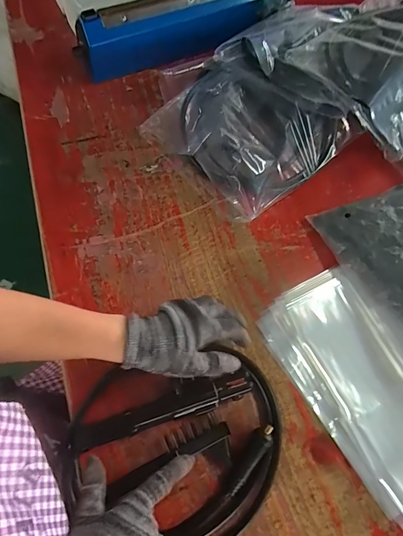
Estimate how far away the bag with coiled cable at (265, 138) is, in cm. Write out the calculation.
Edges: (203, 61), (317, 172)
Real span ~ 24.9 cm
Apparent span = sqrt((317 - 203)**2 + (172 - 61)**2) = 159 px
Focal length ~ 340 px
Distance = focal length * real span / apparent span = 340 * 24.9 / 159 = 53.2 cm
